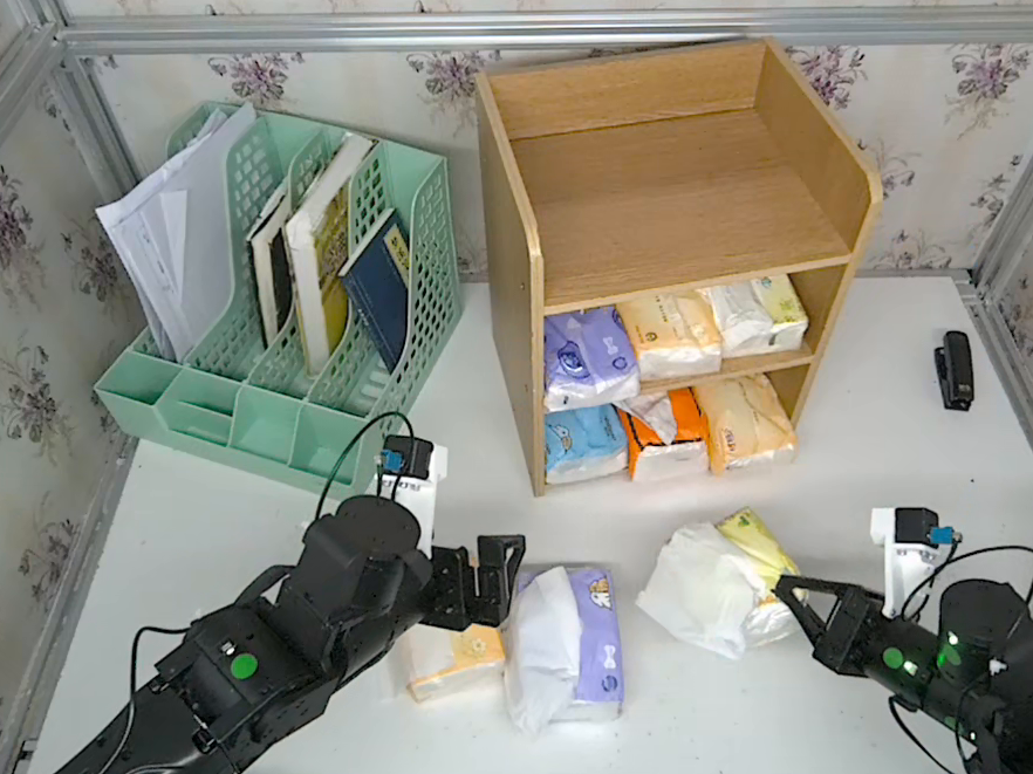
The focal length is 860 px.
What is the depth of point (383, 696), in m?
0.863
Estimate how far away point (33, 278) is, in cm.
95.8
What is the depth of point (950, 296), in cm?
121.8
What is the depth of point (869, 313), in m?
1.227
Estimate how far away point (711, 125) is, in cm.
93.3
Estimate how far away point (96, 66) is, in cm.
100.4
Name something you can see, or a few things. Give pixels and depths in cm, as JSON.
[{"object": "purple wet wipes pack", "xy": [589, 357], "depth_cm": 85.3}, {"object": "small black stapler", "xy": [953, 356], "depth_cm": 109.2}, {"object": "white cover book", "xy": [271, 242], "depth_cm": 97.4}, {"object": "white paper stack", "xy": [175, 233], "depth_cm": 93.1}, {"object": "yellow cover book", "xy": [319, 232], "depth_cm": 91.6}, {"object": "white green tissue pack", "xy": [757, 315], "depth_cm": 88.7}]
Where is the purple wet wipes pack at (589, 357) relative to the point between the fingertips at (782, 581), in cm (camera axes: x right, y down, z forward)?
-17.2, -20.3, 7.7
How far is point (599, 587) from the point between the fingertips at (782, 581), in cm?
19.1
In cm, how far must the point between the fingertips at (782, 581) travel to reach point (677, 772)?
21.9
